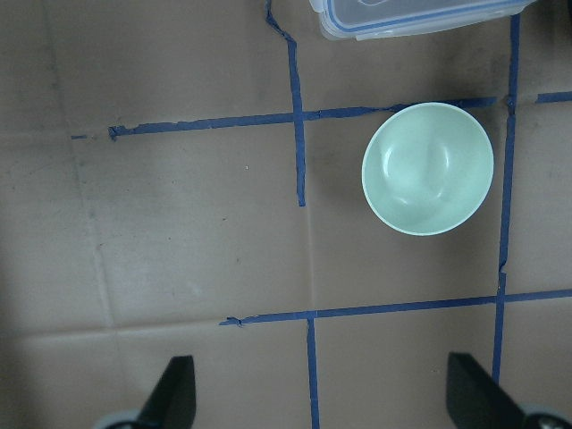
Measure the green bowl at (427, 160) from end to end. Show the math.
Physical size ≈ 13.5 cm
Endpoints: (427, 103), (427, 234)
Size in pixels = 234 - 103 = 131 px
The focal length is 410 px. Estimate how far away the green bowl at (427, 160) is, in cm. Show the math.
Distance = focal length × physical size / size in pixels = 410 × 13.5 / 131 = 42.3 cm
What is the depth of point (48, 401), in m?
0.530
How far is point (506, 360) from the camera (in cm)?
53.2
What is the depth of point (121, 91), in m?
0.440
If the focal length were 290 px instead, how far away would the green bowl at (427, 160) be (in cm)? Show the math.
Distance = focal length × physical size / size in pixels = 290 × 13.5 / 131 = 29.9 cm
